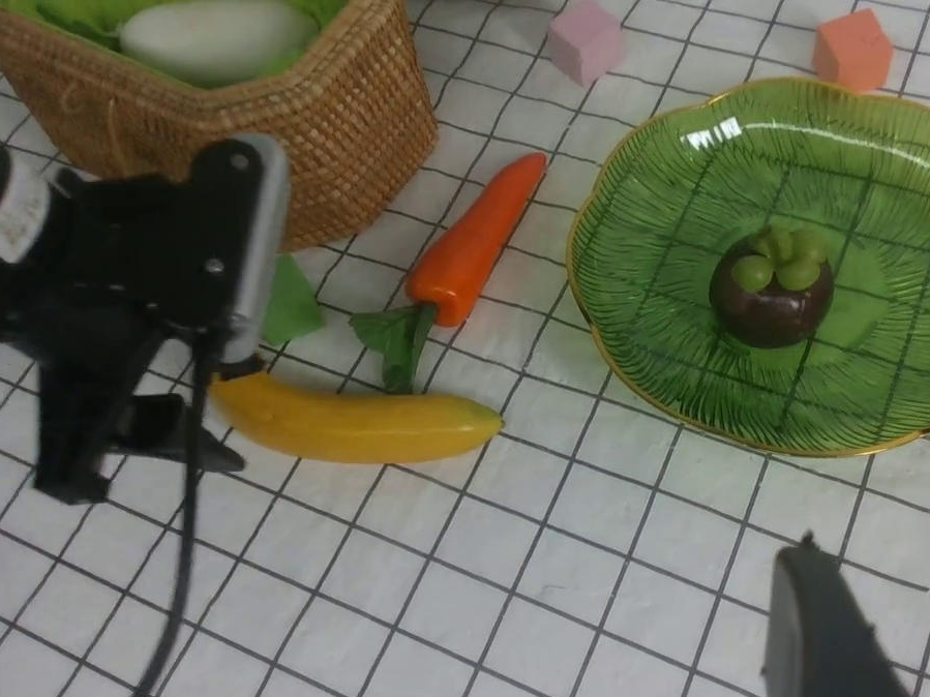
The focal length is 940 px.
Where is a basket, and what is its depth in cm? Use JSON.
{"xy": [343, 107], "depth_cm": 52.8}
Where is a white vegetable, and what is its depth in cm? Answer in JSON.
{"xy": [210, 42], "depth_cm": 58.2}
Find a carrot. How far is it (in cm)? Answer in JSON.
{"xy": [449, 275], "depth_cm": 53.5}
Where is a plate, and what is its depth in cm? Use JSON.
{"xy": [793, 156], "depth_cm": 58.0}
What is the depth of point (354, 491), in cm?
51.4
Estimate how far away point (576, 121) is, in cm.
62.5
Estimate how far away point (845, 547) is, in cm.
46.7
